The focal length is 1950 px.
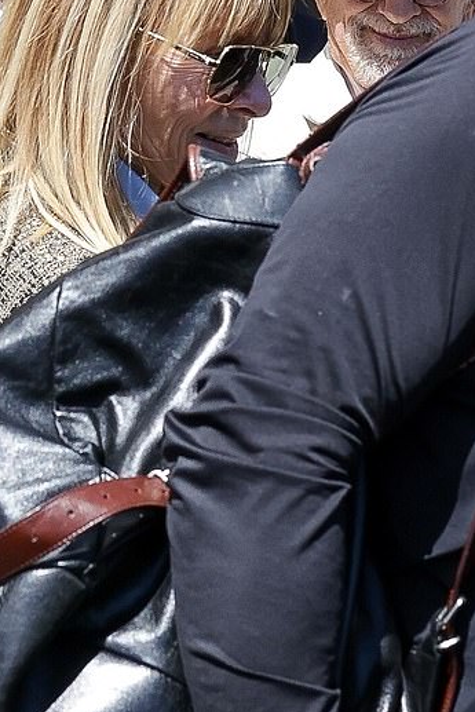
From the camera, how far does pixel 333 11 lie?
3.86 metres

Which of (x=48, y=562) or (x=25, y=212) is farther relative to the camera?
(x=25, y=212)

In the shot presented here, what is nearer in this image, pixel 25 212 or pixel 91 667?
pixel 91 667

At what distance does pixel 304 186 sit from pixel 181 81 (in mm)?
721

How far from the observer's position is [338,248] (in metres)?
1.40

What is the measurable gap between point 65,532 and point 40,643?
9 cm

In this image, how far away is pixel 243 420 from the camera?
141cm

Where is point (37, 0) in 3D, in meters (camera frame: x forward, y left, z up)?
(2.20, 0.23, 0.40)

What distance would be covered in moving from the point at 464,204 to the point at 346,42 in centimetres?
250

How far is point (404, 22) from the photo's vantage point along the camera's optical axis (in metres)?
3.78

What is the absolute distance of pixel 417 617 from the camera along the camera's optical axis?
4.83 ft

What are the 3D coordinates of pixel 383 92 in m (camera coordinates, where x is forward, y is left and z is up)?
(1.44, -0.11, 0.20)

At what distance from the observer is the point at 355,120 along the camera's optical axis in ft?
4.74

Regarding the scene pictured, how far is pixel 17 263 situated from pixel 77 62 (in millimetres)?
269

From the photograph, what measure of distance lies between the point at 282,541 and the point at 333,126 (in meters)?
0.35

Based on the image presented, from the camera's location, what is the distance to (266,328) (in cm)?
143

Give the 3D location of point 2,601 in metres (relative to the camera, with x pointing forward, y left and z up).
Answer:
(1.50, 0.18, -0.19)

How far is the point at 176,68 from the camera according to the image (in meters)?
2.19

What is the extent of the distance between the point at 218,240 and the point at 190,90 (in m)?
0.69

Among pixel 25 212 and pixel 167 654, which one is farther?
pixel 25 212

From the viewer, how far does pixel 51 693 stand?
1.48 meters
